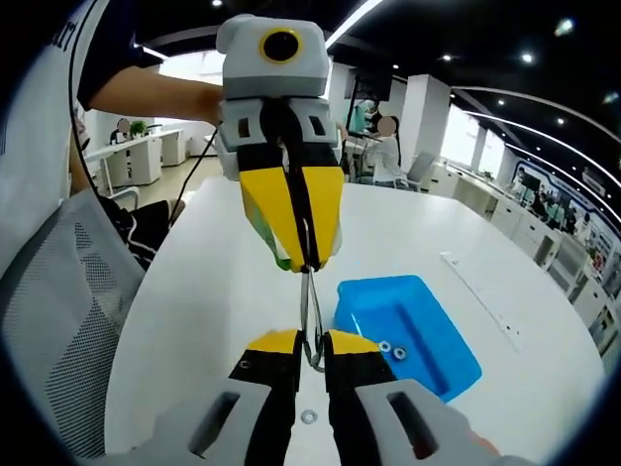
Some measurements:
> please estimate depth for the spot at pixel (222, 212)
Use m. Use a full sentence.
The spot at pixel (222, 212) lies at roughly 0.437 m from the camera.
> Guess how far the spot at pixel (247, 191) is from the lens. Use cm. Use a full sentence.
The estimated depth of the spot at pixel (247, 191) from the camera is 8.9 cm.
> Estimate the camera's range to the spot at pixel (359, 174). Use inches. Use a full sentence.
Measured from the camera, the spot at pixel (359, 174) is 86.6 in away.
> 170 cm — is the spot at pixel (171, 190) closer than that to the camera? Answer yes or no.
no
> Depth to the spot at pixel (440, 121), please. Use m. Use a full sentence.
The spot at pixel (440, 121) sits 3.211 m from the camera.
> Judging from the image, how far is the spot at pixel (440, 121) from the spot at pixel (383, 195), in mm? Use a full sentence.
The distance of the spot at pixel (440, 121) from the spot at pixel (383, 195) is about 4054 mm.
